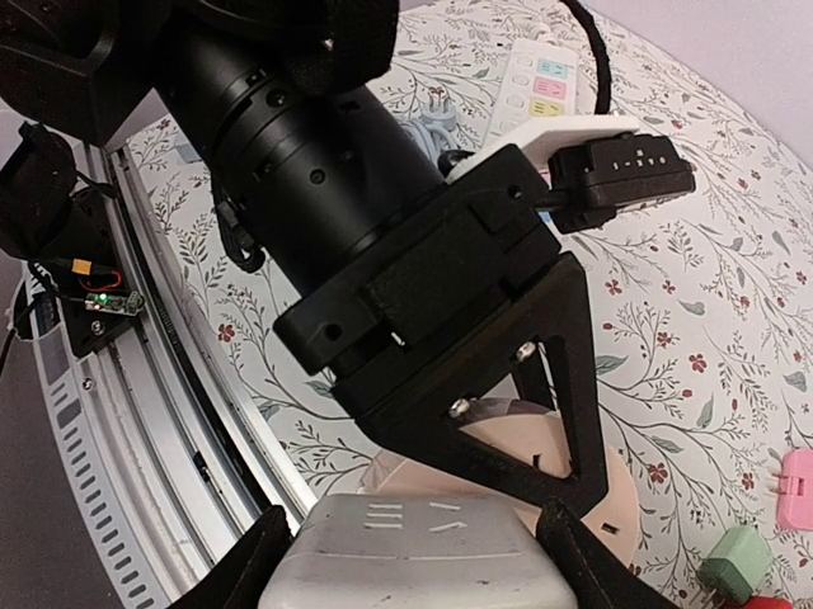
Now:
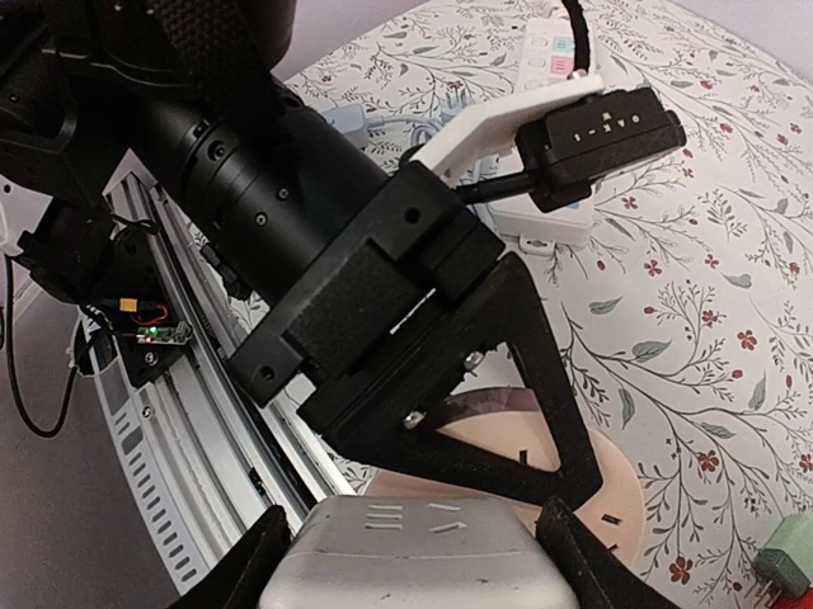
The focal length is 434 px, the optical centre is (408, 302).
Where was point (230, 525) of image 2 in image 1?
[170, 512]
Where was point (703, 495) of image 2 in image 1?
[651, 505]
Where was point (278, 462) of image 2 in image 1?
[224, 448]
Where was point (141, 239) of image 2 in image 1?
[98, 201]
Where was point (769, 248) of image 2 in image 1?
[722, 280]
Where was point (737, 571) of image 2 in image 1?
[682, 579]
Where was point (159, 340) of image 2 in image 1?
[108, 309]
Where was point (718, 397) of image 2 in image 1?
[668, 414]
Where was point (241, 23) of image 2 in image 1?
moved
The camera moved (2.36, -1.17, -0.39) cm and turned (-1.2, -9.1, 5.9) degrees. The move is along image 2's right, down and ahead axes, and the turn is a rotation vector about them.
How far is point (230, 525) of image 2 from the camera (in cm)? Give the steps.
In image 1: (170, 512)
Lens distortion: too large to triangulate
Depth ≈ 26.6 cm
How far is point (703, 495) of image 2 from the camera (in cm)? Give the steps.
In image 1: (651, 505)
Lens distortion: too large to triangulate
Depth ≈ 21.6 cm
